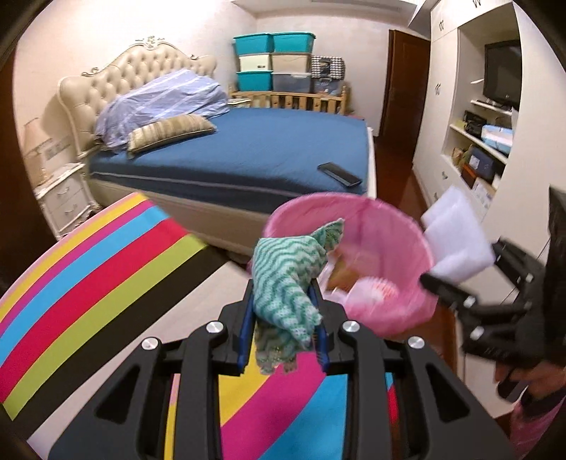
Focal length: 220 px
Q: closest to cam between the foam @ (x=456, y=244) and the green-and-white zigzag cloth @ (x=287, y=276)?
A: green-and-white zigzag cloth
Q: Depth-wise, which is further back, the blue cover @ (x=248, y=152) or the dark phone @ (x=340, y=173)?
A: blue cover
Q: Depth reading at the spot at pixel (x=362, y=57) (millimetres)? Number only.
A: 2561
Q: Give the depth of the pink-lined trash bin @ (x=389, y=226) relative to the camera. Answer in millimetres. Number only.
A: 336
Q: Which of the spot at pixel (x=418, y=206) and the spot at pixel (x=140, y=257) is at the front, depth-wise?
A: spot at pixel (x=140, y=257)
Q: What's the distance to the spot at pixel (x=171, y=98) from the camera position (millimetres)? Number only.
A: 1320
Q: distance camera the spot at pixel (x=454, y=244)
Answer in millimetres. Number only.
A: 142
